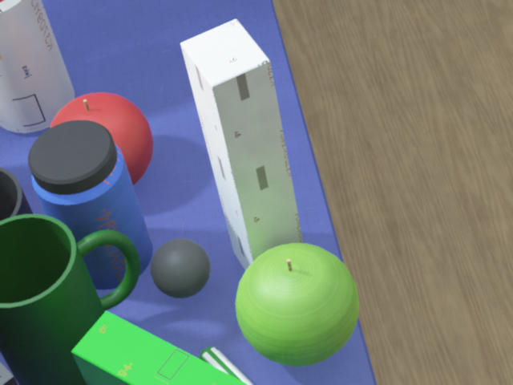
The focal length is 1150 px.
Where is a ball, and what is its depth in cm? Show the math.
Location: (180, 268)
Endpoints: (151, 268), (210, 268)
Span in pixels = 210 - 151 = 59 px
Physical span ≈ 4.2 cm
Distance = focal length * physical span / span in pixels = 1150 * 4.2 / 59 = 81.9 cm
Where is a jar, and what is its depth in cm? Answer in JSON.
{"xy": [90, 193], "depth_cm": 76.9}
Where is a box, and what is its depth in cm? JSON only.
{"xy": [244, 139], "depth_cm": 71.0}
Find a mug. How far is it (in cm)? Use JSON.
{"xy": [58, 310], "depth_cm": 72.9}
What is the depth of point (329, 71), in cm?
217.7
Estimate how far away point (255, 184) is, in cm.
74.2
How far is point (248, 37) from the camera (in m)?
0.692
